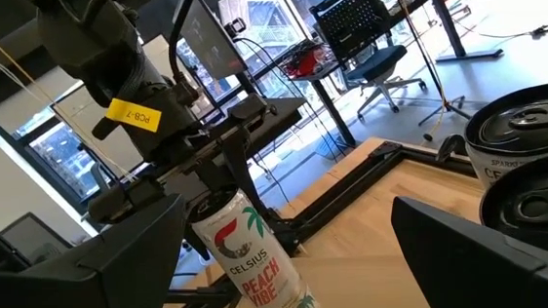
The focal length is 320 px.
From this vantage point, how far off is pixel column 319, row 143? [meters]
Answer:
It's about 3.256 m away.
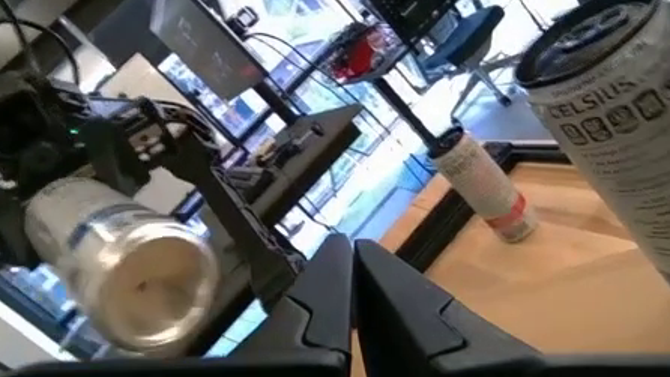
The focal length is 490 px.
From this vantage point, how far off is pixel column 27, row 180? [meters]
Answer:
It's about 0.347 m away.
